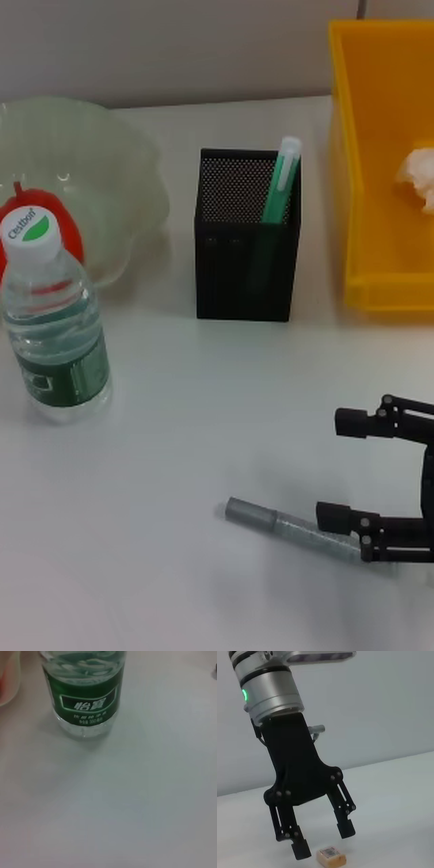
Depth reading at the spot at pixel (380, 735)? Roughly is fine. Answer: 903 mm
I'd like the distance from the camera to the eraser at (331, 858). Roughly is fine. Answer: 458 mm
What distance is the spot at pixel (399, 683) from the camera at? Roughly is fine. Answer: 891 mm
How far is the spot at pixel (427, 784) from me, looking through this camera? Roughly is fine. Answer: 702 mm
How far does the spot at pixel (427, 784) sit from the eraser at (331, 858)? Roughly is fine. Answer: 303 mm
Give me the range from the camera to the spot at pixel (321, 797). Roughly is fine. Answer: 718 mm
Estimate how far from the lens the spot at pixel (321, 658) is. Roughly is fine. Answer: 371 mm
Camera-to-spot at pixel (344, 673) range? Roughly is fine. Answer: 859 mm
